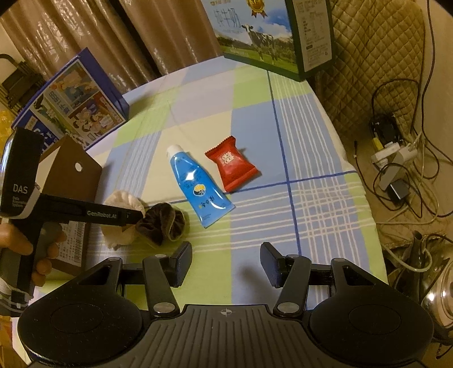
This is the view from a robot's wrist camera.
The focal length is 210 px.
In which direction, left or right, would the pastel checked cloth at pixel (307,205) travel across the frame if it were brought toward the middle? left
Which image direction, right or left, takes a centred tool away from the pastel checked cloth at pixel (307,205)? left
